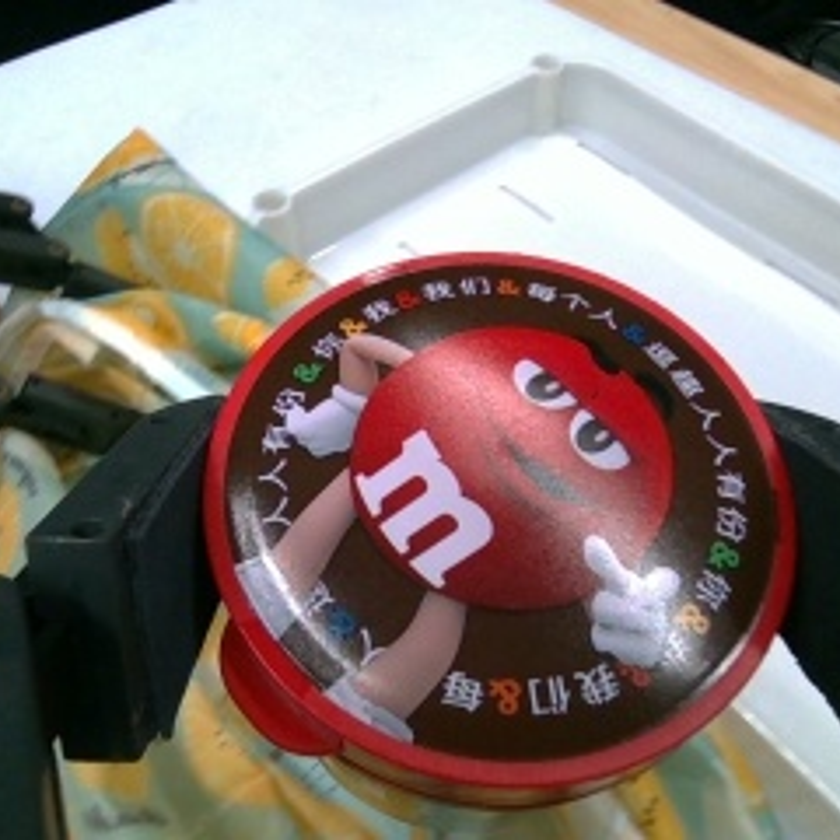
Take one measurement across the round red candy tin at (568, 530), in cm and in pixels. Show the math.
Real size: about 6.5 cm
Endpoints: (208, 530), (792, 530)
Size in pixels = 792 - 208 = 584 px
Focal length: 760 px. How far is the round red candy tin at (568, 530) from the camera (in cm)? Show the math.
Distance from the camera = focal length * real size / size in pixels = 760 * 6.5 / 584 = 8.5 cm
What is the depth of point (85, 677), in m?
0.070
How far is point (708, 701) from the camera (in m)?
0.075
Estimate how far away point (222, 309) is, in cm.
24.4
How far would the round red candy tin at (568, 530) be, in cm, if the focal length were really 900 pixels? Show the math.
Distance from the camera = focal length * real size / size in pixels = 900 * 6.5 / 584 = 10.0 cm
